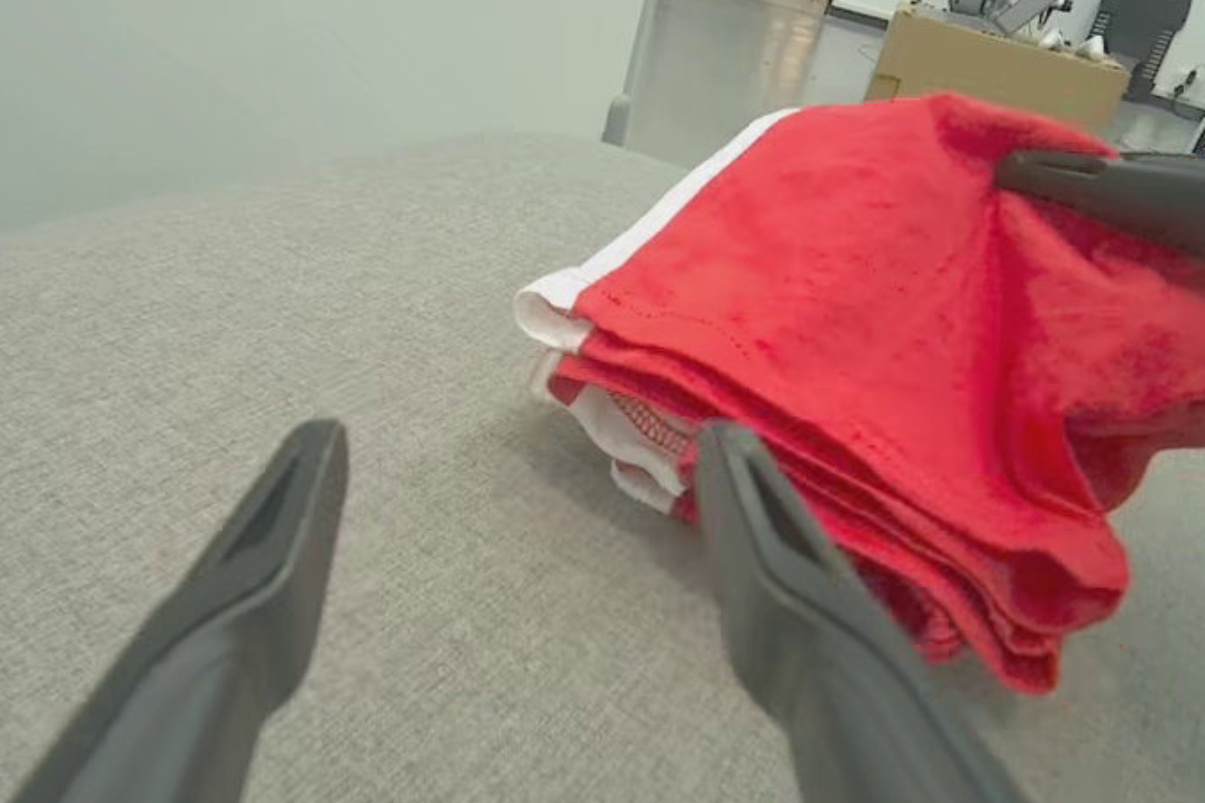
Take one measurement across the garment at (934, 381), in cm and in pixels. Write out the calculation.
Actual size ≈ 14.2 cm
Edges: (699, 168), (1124, 552)
Size in pixels = √((1124 - 699)² + (552 - 168)²) = 573 px
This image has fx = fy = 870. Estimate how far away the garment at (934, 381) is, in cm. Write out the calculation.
Distance = focal length · actual size / size in pixels = 870 · 14.2 / 573 = 21.6 cm
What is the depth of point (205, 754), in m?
0.069
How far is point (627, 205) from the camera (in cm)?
45.8
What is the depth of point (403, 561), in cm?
20.3
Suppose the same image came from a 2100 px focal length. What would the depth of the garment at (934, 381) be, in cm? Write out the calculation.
Distance = focal length · actual size / size in pixels = 2100 · 14.2 / 573 = 52.0 cm
